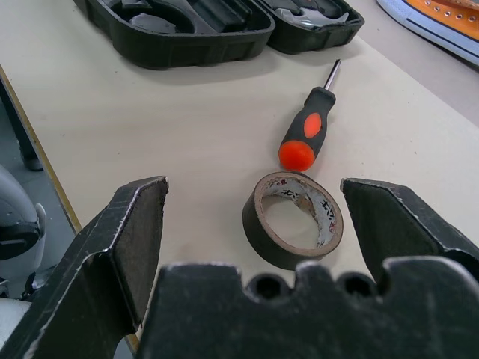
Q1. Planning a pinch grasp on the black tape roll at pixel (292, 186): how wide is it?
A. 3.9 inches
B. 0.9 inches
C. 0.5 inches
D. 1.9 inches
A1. D. 1.9 inches

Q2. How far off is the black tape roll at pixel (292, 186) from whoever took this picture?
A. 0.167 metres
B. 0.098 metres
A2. A. 0.167 metres

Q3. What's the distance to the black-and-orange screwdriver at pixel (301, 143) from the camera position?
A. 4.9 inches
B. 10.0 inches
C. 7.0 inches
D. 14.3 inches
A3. C. 7.0 inches

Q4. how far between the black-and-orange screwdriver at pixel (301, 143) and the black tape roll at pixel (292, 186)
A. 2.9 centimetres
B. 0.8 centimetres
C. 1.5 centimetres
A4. A. 2.9 centimetres

